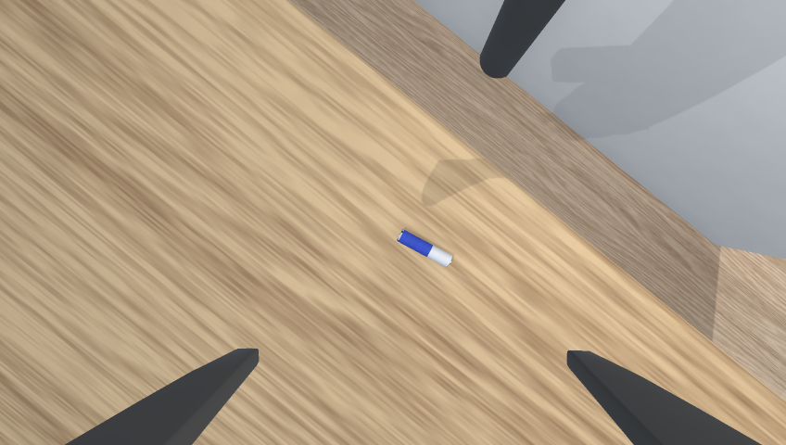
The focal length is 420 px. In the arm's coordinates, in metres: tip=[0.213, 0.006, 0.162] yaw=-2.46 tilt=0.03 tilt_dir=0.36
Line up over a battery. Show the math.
Battery: at (424, 247)
Going straight down, the gripper lands at: (417, 252)
Gap right in the picture ≈ 0.006 m
Gap up in the picture ≈ 0.004 m
Picture right, in the arm's axes = (cos(yaw), sin(yaw)) = (cos(-2.46), sin(-2.46)) = (-0.777, -0.630)
Picture up, in the arm's axes = (-sin(yaw), cos(yaw)) = (0.630, -0.777)
Move = gap right × picture right + gap up × picture up = 0.006 × (-0.777, -0.630) + 0.004 × (0.630, -0.777) = (-0.002, -0.007) m
Goal = tip + move = (0.213, 0.006) + (-0.002, -0.007) = (0.211, -0.001) m
Distance to move = √((-0.002)² + (-0.007)²) = 0.007 m
Lined up to begin with (within 0.02 m)? 0.007 < 0.02, so yes
